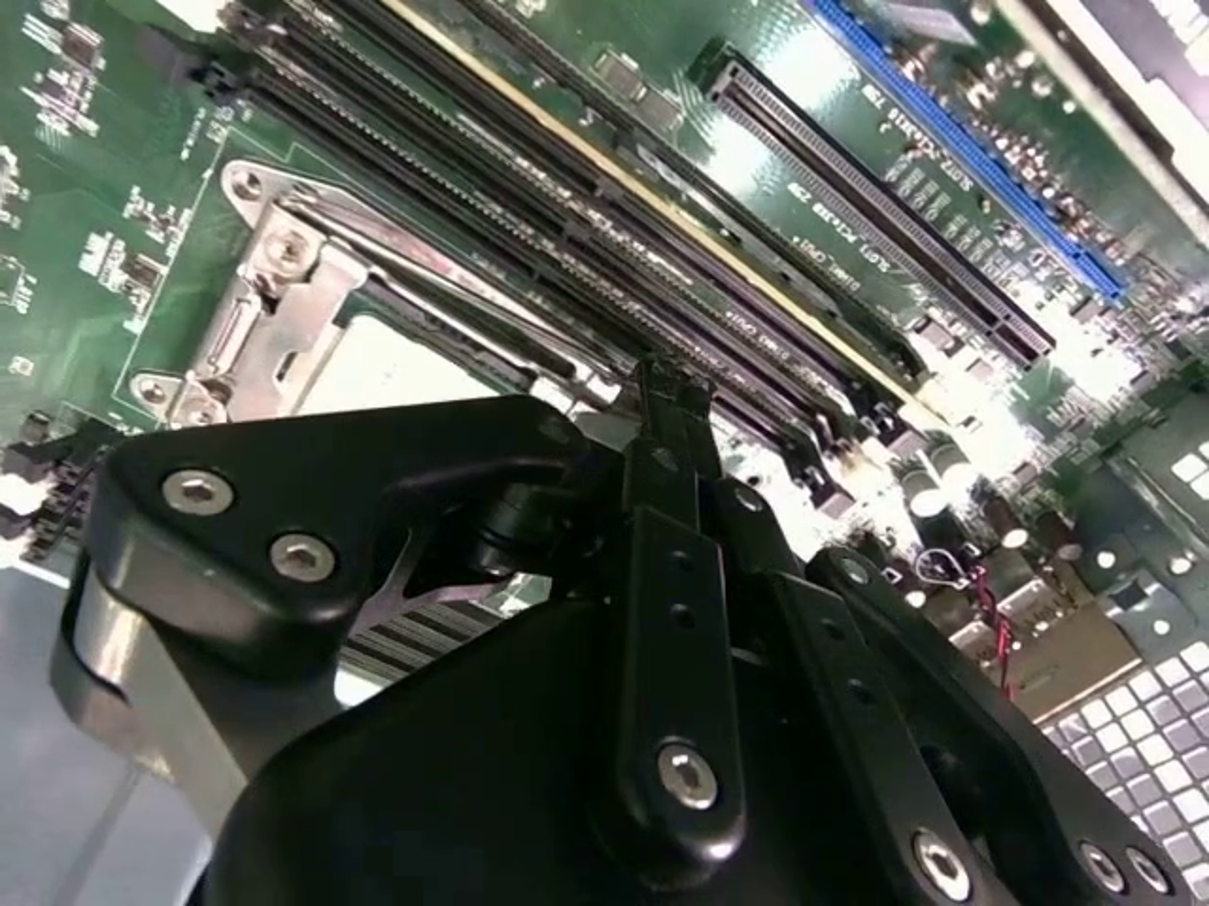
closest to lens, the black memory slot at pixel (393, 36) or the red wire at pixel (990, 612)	The black memory slot
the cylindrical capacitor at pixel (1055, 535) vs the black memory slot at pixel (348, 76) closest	The black memory slot
